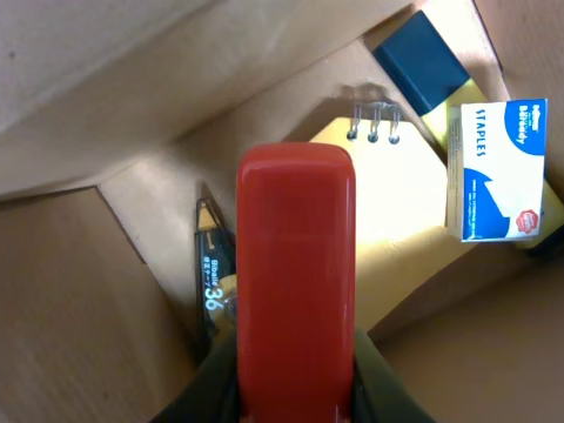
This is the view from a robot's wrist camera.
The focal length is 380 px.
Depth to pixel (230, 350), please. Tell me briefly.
About 78 mm.

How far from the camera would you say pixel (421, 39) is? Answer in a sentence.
Pixel (421, 39) sits about 146 mm away.

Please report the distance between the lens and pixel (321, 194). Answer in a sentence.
It's 61 mm away.

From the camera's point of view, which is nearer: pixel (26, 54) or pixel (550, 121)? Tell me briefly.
Pixel (26, 54), it seems.

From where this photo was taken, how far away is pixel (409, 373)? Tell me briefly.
Approximately 152 mm.

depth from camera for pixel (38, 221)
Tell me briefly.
Close to 129 mm.

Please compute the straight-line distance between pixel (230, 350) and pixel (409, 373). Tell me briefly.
Roughly 103 mm.

